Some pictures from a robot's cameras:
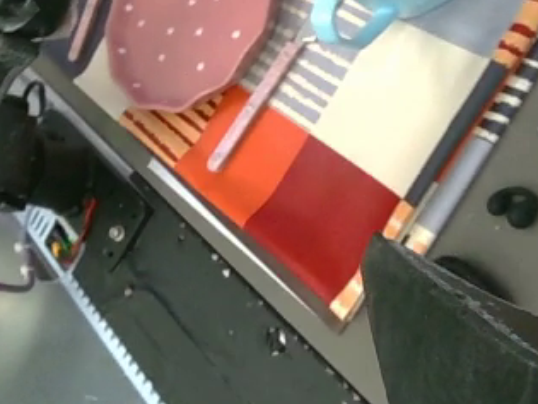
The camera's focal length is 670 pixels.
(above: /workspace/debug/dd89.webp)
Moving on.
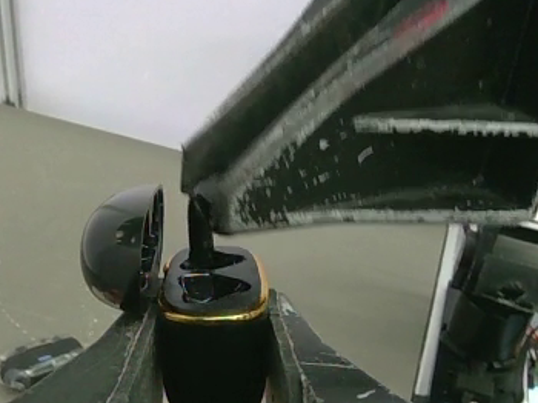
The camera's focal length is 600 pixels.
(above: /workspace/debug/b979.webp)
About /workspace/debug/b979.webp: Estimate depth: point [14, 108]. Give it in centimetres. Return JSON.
{"result_cm": 93.5}
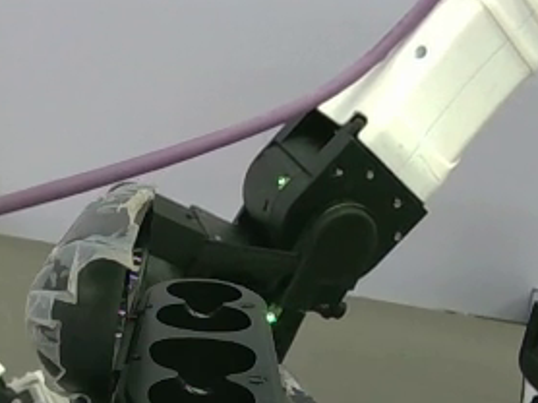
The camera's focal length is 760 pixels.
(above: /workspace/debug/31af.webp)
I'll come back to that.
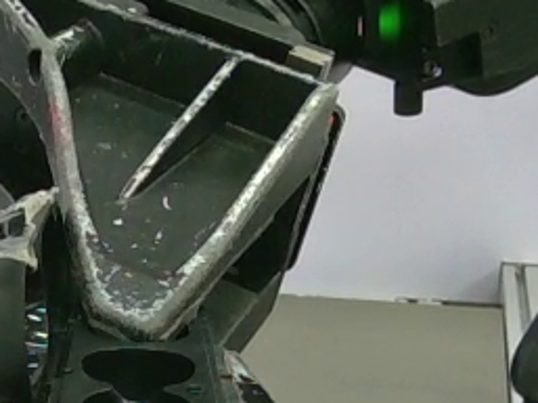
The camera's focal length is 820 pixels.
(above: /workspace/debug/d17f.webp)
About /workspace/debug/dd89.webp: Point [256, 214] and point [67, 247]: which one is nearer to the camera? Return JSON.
{"result": "point [256, 214]"}
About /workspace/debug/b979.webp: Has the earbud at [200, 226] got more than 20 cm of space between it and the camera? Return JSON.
{"result": false}
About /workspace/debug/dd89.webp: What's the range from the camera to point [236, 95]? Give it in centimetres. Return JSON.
{"result_cm": 52.9}
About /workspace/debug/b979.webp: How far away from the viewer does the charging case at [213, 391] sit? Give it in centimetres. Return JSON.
{"result_cm": 11.4}
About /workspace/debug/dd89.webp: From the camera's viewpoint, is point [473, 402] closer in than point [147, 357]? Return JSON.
{"result": true}
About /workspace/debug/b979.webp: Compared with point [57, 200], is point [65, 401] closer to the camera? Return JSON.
{"result": true}
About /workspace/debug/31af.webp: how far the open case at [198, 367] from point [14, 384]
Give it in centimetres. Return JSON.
{"result_cm": 30.2}
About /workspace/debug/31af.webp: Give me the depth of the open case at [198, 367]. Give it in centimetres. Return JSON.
{"result_cm": 11.6}
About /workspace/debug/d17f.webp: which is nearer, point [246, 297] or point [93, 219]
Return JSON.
{"result": "point [93, 219]"}
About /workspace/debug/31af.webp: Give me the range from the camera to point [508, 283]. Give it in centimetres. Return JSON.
{"result_cm": 82.1}
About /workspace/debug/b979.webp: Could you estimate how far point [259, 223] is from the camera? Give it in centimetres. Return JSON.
{"result_cm": 13.7}
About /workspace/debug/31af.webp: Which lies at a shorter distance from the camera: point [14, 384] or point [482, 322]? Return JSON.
{"result": "point [14, 384]"}
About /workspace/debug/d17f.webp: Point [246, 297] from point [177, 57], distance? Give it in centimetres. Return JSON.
{"result_cm": 5.7}
